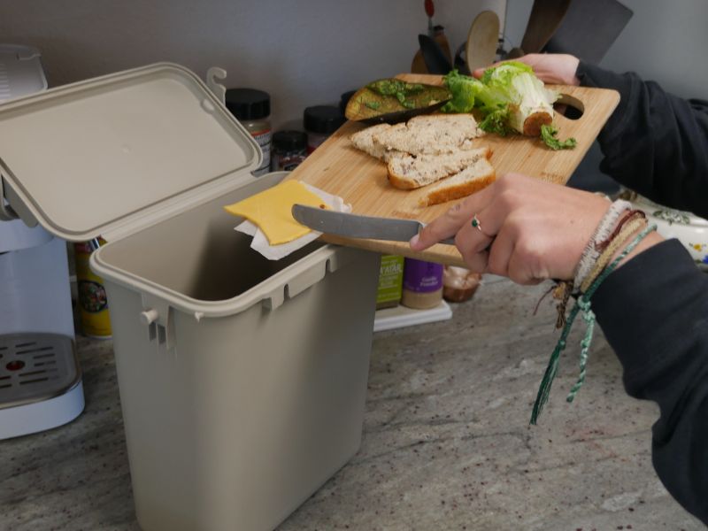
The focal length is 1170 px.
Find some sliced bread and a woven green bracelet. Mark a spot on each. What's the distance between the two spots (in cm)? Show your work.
Sliced bread: at (428, 134), depth ≈ 122.3 cm
Woven green bracelet: at (588, 333), depth ≈ 93.3 cm
Offset across the image ≈ 21.9 cm
Depth offset = 122.3 - 93.3 = 29.0 cm
Distance = √(offset across the image² + depth offset²) = √(21.9² + 29.0²) = 36.3 cm
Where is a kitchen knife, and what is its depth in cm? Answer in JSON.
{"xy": [357, 224], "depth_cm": 104.2}
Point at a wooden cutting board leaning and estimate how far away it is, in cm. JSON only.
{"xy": [404, 203], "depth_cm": 113.9}
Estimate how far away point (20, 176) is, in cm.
107.5
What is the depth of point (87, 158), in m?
1.131
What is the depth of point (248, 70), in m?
1.490
